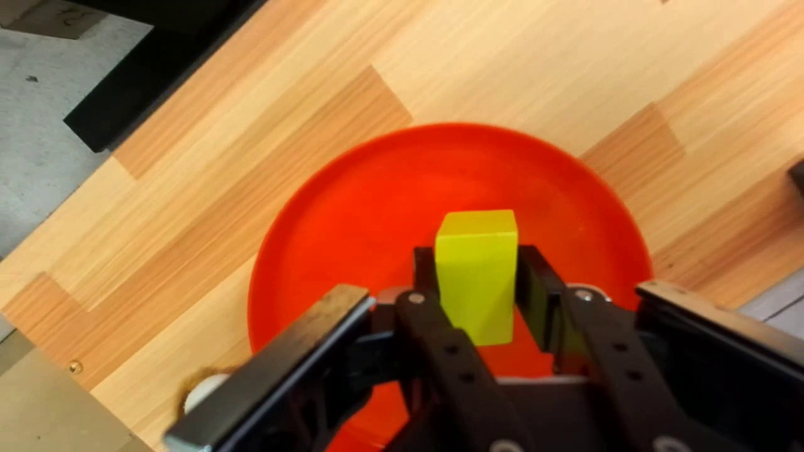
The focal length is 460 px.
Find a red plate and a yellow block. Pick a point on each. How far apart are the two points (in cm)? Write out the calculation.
Red plate: at (367, 211), depth: about 21.5 cm
Yellow block: at (475, 239), depth: about 15.1 cm
Difference in the image plane: about 4.2 cm
Depth difference = 21.5 - 15.1 = 6.4 cm
Distance = sqrt(difference in the image plane^2 + depth difference^2) = sqrt(4.2^2 + 6.4^2) = 7.7 cm
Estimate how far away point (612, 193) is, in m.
0.192
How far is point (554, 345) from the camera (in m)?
0.133
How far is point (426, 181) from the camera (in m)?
0.210
